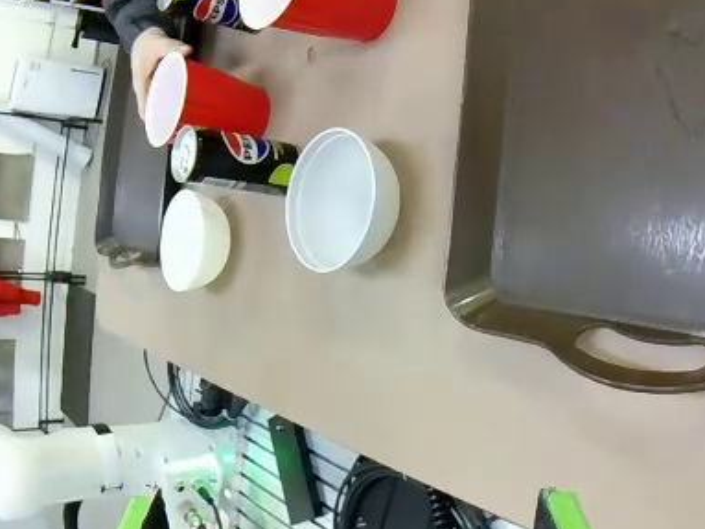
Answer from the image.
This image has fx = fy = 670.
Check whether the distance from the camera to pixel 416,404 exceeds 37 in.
No.
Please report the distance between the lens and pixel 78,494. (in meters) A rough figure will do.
About 0.88 m from the camera.
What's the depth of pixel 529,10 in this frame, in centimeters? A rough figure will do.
Pixel 529,10 sits about 43 cm away.
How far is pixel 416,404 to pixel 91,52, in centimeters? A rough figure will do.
roughly 421 cm
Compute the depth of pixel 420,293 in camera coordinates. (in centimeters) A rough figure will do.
Depth: 50 cm.
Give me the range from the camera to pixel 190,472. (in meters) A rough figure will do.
Maybe 0.96 m.
